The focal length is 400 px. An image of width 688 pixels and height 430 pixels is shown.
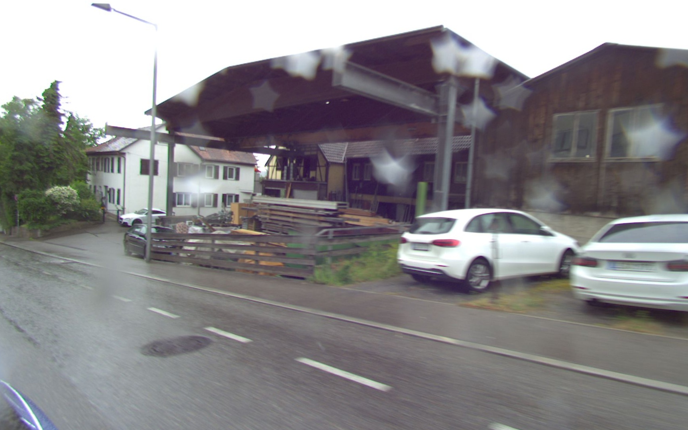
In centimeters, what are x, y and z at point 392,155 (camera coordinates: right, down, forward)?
(343, -410, 2821)

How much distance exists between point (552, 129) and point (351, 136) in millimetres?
11957

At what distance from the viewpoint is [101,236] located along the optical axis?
2733cm

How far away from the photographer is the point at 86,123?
46.5 metres

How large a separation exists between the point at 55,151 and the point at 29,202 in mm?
6801

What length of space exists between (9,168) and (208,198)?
14744 mm

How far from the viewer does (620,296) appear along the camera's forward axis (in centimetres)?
520

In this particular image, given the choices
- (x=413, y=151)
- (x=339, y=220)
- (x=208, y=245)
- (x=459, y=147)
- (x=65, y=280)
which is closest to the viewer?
(x=65, y=280)

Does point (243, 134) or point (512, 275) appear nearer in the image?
point (512, 275)

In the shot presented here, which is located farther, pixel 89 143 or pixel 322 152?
pixel 89 143

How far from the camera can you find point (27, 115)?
36.0 meters

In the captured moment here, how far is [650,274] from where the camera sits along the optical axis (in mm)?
5039

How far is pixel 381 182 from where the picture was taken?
2969 cm

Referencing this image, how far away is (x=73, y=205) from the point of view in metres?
29.8

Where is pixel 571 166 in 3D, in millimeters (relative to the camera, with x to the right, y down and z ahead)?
(5859, -1209, 10232)

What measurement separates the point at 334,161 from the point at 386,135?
43.6 feet

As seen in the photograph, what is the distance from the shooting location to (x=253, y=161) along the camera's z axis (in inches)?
1614

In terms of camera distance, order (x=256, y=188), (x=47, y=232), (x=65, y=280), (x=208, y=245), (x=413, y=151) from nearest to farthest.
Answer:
(x=65, y=280) < (x=208, y=245) < (x=413, y=151) < (x=47, y=232) < (x=256, y=188)

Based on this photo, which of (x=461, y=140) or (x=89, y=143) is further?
(x=89, y=143)

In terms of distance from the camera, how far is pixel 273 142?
87.5ft

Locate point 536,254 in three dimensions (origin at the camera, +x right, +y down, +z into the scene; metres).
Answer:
(3.94, 0.79, 8.11)

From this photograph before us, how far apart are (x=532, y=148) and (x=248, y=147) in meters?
21.9

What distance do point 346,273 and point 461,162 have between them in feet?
55.5
